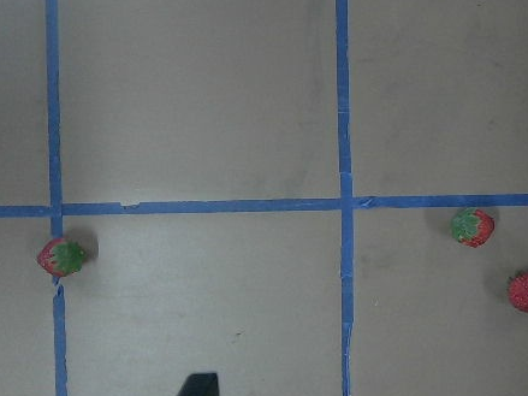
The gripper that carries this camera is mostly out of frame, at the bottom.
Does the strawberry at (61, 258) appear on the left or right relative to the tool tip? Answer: left
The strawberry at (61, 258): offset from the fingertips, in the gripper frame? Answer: Left by 235 mm, down by 30 mm, forward by 272 mm
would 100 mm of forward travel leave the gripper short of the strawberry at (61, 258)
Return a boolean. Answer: True
